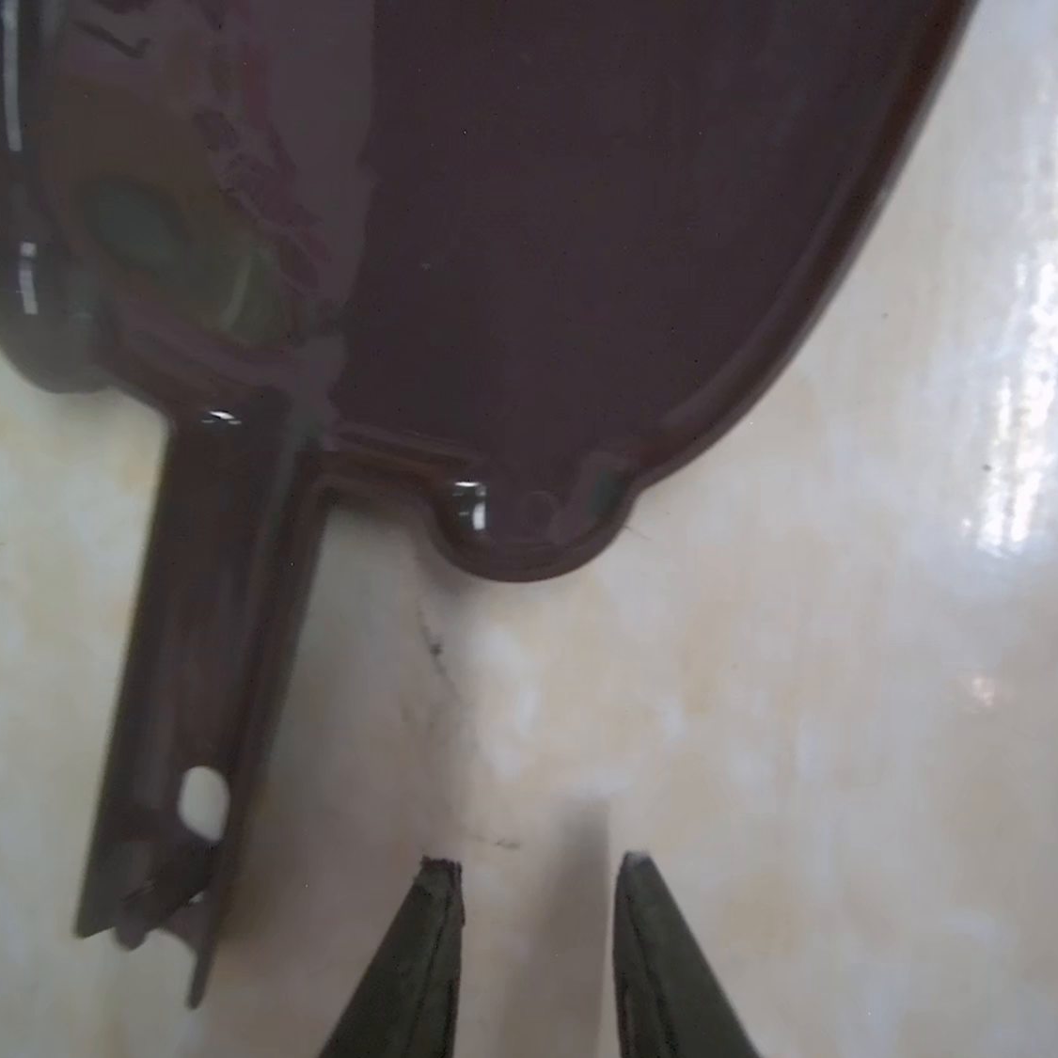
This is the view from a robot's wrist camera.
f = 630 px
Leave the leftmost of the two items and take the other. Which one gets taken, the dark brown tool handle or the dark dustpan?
The dark dustpan.
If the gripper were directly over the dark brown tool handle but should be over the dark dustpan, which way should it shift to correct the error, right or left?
Right.
